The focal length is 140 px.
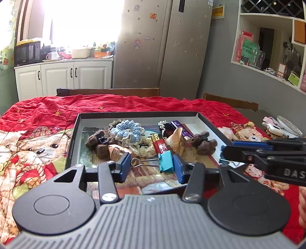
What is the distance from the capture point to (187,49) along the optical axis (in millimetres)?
1278

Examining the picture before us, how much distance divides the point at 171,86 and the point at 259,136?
1.13m

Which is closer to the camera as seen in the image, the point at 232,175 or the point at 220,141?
the point at 232,175

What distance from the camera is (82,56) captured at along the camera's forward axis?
1.44 metres

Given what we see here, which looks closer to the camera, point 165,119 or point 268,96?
point 165,119

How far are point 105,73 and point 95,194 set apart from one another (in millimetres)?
1570

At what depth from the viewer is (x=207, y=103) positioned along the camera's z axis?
0.59m

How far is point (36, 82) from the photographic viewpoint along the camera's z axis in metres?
1.28

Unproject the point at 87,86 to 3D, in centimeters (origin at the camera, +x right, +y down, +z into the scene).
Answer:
(-75.9, -41.6, 154.1)

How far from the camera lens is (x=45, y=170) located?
0.19 meters

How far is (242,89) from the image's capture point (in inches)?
40.58

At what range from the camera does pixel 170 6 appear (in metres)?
1.01

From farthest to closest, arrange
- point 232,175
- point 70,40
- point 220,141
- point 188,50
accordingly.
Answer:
point 70,40, point 188,50, point 220,141, point 232,175

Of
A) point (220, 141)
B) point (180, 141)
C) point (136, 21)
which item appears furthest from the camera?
point (136, 21)

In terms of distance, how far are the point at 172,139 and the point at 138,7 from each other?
4.113 feet

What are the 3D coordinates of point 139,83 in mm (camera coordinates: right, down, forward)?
(-117, -370, 1336)

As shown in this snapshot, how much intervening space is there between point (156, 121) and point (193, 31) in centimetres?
130.5

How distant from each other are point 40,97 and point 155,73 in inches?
42.96

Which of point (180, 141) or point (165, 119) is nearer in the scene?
point (180, 141)

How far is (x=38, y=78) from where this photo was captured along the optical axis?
1.28 meters

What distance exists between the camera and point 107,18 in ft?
5.05

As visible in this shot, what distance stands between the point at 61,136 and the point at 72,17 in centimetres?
208.7

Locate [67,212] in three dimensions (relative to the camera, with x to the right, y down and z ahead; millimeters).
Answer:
(-36, 39, 44)
